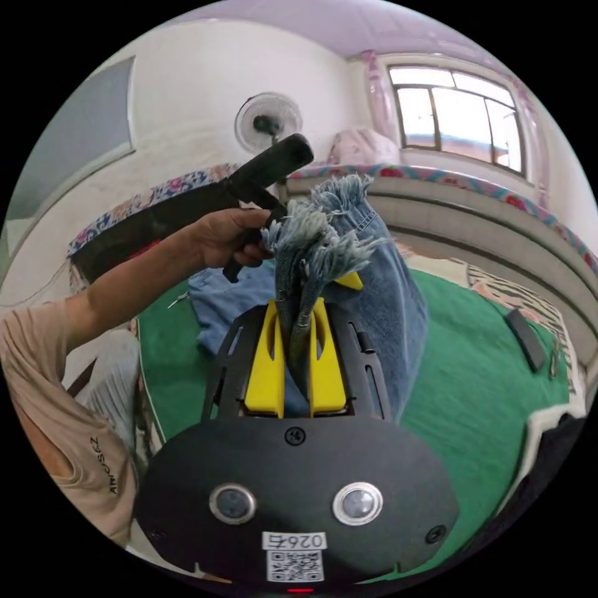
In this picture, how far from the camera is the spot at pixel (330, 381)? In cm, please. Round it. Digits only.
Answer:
7
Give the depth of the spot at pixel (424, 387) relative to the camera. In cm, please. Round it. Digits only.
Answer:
24
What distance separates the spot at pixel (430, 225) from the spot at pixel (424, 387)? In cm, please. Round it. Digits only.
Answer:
114
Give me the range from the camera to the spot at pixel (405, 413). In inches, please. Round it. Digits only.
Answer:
9
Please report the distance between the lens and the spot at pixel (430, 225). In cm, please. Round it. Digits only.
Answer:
89
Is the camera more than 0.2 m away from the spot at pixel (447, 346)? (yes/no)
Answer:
yes
